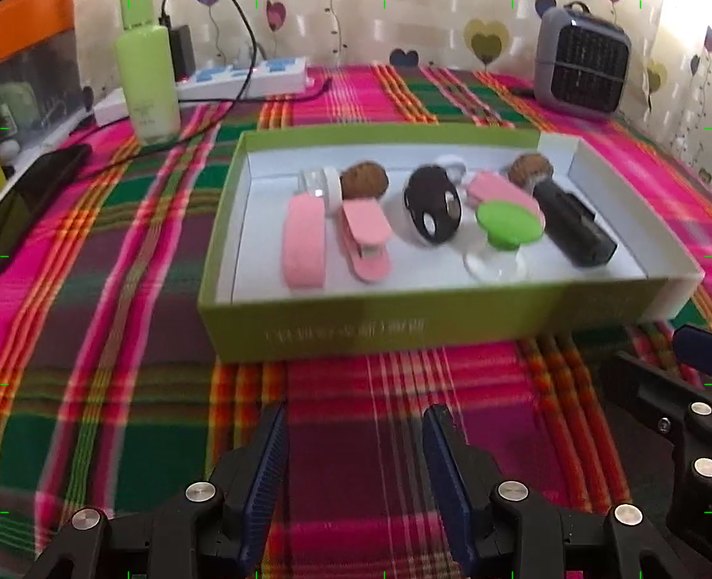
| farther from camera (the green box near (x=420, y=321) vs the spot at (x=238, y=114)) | The spot at (x=238, y=114) |
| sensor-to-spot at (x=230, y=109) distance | 35 cm |
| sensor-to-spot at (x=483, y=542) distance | 6 cm |
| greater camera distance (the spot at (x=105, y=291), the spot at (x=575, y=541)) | The spot at (x=105, y=291) |
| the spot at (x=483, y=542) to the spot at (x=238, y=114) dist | 38 cm |
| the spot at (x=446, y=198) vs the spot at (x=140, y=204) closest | The spot at (x=446, y=198) |
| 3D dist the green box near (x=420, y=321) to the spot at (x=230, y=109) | 32 cm |
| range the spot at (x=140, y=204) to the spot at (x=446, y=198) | 20 cm |
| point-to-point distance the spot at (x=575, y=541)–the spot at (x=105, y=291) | 22 cm |
